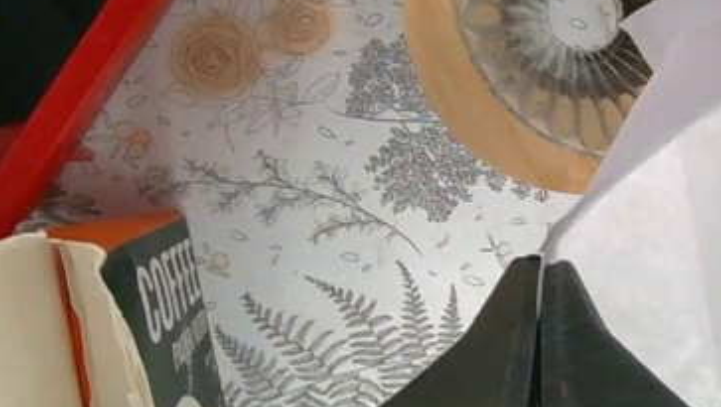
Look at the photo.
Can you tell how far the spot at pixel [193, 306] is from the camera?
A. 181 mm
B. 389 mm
B
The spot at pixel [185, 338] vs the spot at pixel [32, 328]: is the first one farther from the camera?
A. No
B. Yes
B
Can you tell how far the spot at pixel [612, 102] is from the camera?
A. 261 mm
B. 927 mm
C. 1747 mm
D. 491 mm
A
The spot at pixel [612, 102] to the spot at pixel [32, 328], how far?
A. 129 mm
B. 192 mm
B
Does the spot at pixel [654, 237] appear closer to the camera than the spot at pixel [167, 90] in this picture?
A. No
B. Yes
B
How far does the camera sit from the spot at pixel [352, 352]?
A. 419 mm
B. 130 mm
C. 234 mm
A
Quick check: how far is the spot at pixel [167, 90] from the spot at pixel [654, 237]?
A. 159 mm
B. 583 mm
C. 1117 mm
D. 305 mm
D
